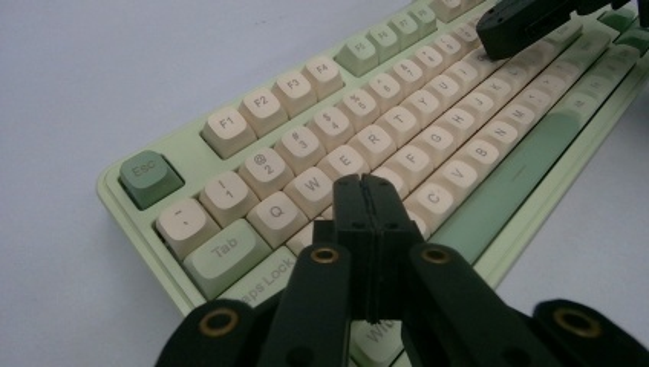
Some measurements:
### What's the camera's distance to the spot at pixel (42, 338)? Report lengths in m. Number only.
0.127

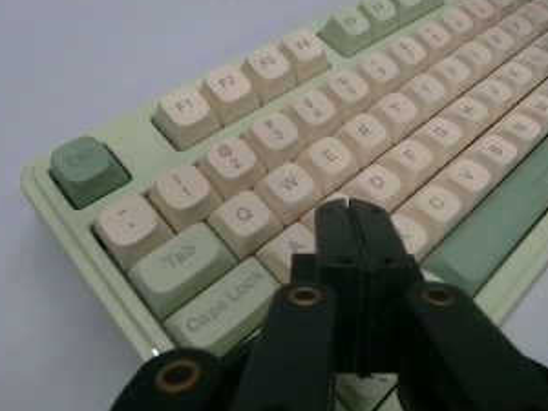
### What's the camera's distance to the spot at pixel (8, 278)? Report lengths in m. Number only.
0.148

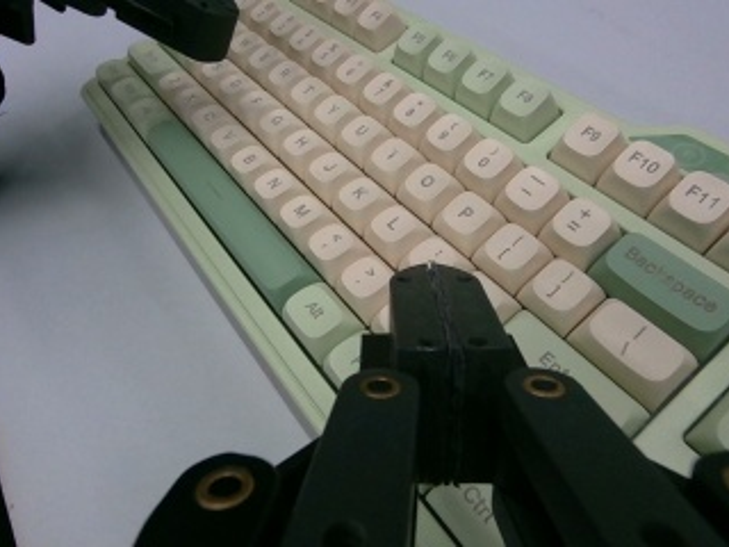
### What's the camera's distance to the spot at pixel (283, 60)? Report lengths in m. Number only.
0.223

